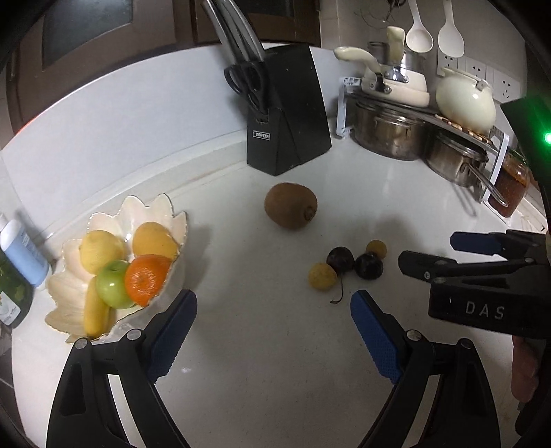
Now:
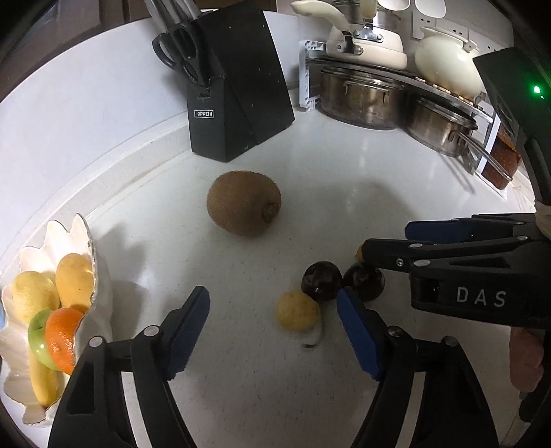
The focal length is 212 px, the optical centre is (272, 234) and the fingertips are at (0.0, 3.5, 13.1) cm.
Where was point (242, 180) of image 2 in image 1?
[292, 189]
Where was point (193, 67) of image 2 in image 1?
[256, 97]
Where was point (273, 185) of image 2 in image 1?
[313, 195]
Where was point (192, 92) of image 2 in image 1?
[253, 115]
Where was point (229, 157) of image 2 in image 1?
[277, 172]
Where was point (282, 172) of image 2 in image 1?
[319, 187]
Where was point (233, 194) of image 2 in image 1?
[285, 198]
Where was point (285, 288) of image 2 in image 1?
[315, 264]
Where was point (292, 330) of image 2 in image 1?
[319, 289]
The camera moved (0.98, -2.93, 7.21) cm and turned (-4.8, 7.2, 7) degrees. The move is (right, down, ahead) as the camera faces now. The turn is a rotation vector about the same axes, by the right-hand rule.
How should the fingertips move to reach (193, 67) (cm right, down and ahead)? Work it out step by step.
Match in image 1: (256, 97)
Lens distortion: too large to triangulate
Depth by eye ~ 17.7 cm
Right of the camera ~ -9.3 cm
Down from the camera ~ -19.4 cm
Offset = (right, down, depth) - fingertips = (-9.3, -19.4, 17.7) - (0.0, 3.5, 13.1) = (-9.3, -22.9, 4.6) cm
Between the fingers? no
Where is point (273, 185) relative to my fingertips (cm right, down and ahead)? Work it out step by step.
Match in image 1: (313, 195)
Lens distortion: small
Corrected for the turn = (313, 195) rotated by (4.8, -7.2, -7) degrees = (280, 174)
Shift in y = 174 - 185 = -11 px
Pixels from centre = 174 - 234 = -60 px
Depth = (focal length * move down - pixels from centre * move ahead) / shift = (212 * (-2.93) - (-60) * 7.21) / (-11) = (-621.16 - (-432.6)) / (-11) = -188.56 / (-11) = 17.1 cm
Right of the camera = (x - centre x) * depth / focal length = (273 - 272) * 17.1 / 212 = 0.1 cm
Down from the camera = (y - centre y) * depth / focal length = (185 - 234) * 17.1 / 212 = -4.0 cm
Offset = (right, down, depth) - fingertips = (0.1, -4.0, 17.1) - (0.0, 3.5, 13.1) = (0.1, -7.5, 4.0) cm
Between the fingers? no
